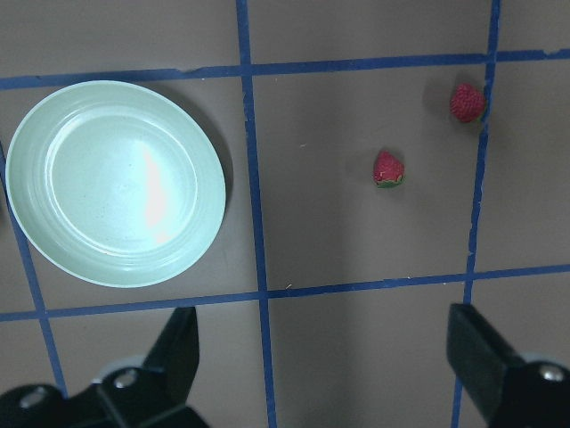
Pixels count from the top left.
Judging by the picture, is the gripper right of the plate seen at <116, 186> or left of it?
right
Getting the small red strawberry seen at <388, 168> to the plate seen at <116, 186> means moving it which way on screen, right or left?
left
